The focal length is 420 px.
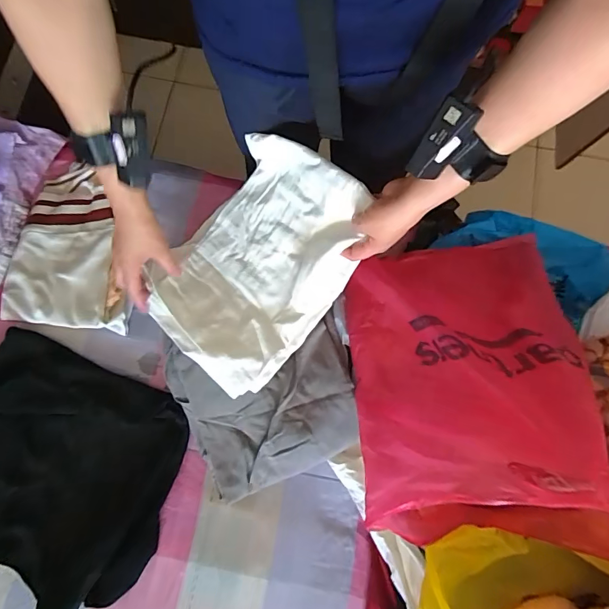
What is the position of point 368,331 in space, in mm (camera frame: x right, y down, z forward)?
(92, 38, 621)

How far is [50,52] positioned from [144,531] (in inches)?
24.59

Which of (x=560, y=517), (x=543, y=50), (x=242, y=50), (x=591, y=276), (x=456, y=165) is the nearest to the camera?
(x=543, y=50)

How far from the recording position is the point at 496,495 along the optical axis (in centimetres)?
39.4

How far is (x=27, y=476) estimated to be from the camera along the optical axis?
0.631 metres

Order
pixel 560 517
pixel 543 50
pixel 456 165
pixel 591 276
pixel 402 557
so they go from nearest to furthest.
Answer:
pixel 543 50 < pixel 456 165 < pixel 560 517 < pixel 402 557 < pixel 591 276

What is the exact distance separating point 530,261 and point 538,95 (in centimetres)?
39.3

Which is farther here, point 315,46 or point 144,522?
point 144,522

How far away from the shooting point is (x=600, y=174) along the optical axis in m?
1.997

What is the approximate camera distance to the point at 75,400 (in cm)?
66.3

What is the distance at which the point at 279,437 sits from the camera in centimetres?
61.7

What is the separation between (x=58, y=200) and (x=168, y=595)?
680mm

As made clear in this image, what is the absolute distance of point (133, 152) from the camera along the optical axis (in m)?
0.388

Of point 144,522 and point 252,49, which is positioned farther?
point 144,522

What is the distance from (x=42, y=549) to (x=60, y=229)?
518mm

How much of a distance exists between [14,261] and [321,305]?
21.45 inches

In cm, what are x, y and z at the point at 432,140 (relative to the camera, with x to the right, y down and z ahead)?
(10.9, -14.2, 35.7)

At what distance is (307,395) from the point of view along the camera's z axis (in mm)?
641

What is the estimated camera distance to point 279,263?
2.084 feet

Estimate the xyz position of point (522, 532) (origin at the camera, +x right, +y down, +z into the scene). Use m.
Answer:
(0.254, 0.266, 0.517)

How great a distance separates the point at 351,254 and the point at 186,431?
1.280 feet

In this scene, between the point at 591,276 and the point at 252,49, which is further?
the point at 591,276

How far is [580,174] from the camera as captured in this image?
81.82 inches
